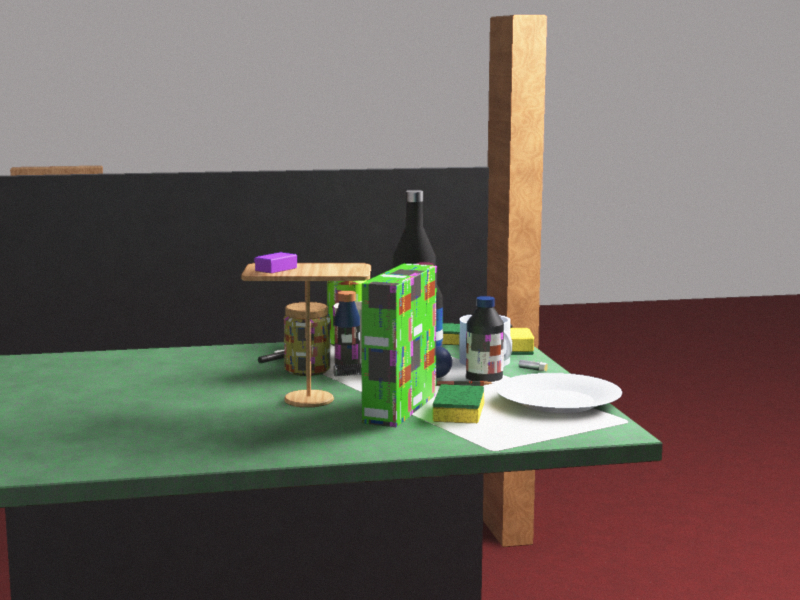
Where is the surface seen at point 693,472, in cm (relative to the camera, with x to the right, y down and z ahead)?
(101.1, 59.4, 426.3)

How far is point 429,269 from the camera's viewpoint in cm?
191.8

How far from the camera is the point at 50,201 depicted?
8.022 feet

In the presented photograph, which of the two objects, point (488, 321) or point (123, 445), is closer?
point (123, 445)

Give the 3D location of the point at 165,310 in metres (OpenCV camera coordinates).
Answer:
(-0.480, 0.022, 2.536)

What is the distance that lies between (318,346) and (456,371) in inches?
9.60

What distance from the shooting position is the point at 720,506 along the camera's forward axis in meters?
3.95

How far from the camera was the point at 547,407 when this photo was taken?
1.88 meters

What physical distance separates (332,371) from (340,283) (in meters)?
0.21

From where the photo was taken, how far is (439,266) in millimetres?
2639

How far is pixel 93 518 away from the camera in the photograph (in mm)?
2591

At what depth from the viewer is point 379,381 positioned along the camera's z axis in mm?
1824

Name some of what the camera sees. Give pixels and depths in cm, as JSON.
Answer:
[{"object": "sponge", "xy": [458, 404], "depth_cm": 184.5}, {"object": "box", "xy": [398, 343], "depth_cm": 181.0}]

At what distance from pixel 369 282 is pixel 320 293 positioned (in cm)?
79.6

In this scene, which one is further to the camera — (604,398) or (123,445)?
(604,398)

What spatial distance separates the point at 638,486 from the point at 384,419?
2476mm

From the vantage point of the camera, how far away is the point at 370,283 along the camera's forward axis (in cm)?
180.2

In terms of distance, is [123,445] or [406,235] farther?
[406,235]
